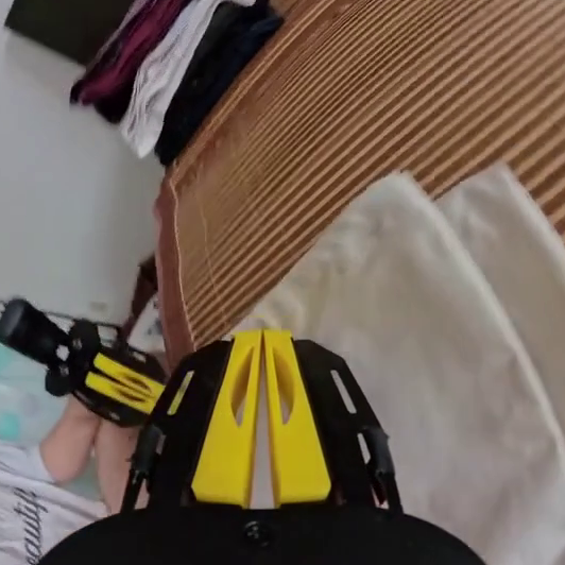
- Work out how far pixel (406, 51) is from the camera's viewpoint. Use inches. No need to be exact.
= 9
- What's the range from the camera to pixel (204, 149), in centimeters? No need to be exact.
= 49
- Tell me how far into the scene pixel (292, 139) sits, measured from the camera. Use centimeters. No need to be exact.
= 32
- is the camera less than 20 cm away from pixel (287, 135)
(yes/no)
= No.
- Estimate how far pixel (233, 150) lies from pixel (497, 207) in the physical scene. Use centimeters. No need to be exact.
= 36
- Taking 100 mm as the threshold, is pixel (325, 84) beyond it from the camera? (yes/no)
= Yes.
